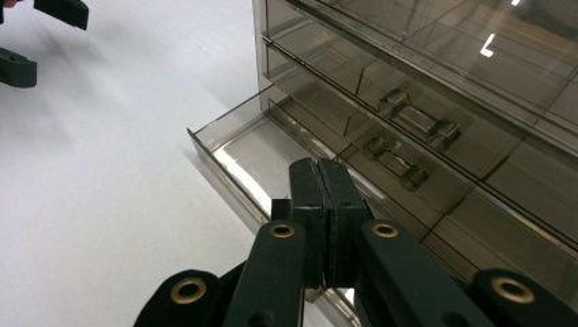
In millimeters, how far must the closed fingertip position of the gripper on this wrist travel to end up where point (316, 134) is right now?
95

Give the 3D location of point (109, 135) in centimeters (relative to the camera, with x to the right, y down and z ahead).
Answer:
(-14.1, -2.2, 23.3)

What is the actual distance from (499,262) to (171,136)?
0.226 metres

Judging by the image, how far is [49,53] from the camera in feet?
0.968

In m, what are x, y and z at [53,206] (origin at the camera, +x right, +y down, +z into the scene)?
(-0.157, 0.029, 0.197)

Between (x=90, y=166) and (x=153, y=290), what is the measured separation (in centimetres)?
11.0

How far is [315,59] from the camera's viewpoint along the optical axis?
16.4 cm

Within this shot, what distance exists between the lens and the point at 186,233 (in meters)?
0.187

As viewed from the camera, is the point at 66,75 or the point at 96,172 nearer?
the point at 96,172

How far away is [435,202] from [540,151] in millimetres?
58

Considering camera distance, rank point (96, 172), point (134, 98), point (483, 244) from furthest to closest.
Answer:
point (134, 98) > point (96, 172) > point (483, 244)

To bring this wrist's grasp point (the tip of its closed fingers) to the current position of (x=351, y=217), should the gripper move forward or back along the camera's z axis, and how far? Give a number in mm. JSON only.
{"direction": "back", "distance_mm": 36}

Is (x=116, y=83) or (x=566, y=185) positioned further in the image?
(x=116, y=83)

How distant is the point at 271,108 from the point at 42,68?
0.233m

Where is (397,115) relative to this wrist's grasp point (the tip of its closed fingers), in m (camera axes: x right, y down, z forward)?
(0.039, -0.028, 0.017)

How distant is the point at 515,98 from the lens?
0.349 ft

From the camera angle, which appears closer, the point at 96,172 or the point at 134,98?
the point at 96,172

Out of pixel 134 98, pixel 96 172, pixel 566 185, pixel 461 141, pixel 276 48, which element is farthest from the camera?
pixel 134 98

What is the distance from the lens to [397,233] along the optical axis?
0.223 ft

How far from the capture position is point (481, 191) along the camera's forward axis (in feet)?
0.426

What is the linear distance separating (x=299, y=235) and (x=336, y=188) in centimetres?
2.3

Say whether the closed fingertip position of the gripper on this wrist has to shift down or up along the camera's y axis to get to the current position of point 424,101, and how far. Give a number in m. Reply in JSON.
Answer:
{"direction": "up", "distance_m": 0.033}

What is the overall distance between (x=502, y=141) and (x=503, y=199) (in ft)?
0.094

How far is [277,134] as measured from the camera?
235mm

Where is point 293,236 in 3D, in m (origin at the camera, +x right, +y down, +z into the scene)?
(0.001, 0.017, 0.067)

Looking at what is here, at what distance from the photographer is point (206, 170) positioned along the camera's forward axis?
0.704ft

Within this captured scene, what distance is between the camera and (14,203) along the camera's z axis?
198 mm
